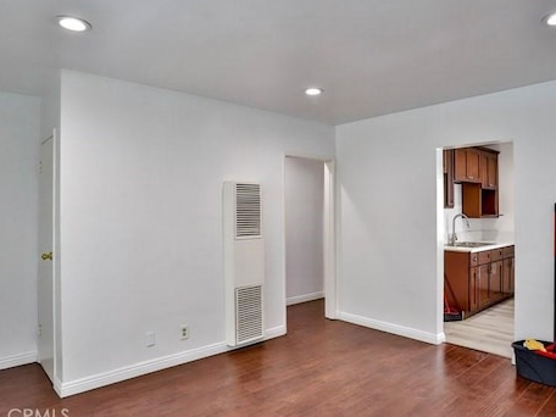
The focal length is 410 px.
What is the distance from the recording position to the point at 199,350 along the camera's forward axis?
3.92m

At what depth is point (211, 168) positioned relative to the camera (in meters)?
4.03

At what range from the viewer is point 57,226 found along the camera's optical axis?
3.29m

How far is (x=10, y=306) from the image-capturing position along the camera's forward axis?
12.9 feet

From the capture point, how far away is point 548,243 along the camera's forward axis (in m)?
3.30

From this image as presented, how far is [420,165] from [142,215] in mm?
2769

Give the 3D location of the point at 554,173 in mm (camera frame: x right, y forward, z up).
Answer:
(2301, 3261, 290)

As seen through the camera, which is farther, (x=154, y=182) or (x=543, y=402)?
(x=154, y=182)

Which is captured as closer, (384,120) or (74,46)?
(74,46)

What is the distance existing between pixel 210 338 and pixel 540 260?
3.04 meters

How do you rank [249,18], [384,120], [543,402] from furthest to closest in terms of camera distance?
[384,120]
[543,402]
[249,18]

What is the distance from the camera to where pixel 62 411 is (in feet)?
9.82

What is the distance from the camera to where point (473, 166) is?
5.73 m

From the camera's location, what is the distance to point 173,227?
3.79 meters

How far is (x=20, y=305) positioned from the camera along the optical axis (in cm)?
397

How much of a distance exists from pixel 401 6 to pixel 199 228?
2.61 meters

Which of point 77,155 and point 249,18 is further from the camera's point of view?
point 77,155

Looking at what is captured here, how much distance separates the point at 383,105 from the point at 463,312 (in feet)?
9.02

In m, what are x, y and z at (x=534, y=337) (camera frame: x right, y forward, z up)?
(2.21, 3.38, -1.11)

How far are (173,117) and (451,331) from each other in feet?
12.0

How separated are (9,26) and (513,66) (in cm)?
330

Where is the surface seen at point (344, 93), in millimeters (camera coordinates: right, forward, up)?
(606, 3703, 1041)

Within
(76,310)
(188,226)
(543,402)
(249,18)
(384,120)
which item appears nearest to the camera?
(249,18)
